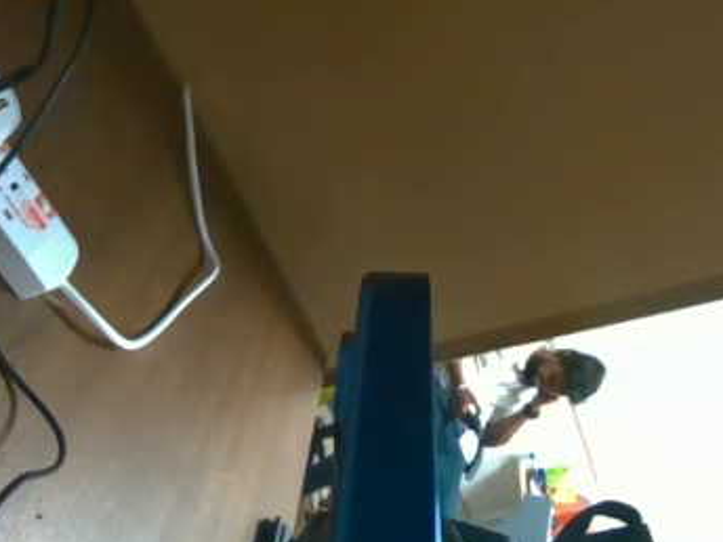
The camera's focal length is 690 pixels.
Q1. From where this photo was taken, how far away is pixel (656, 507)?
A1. 337.0 centimetres

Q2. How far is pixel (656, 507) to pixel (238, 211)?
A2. 325.8 centimetres

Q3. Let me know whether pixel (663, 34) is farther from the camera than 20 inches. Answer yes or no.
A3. yes

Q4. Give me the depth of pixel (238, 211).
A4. 89.9 centimetres

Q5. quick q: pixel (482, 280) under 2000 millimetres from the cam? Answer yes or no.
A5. yes

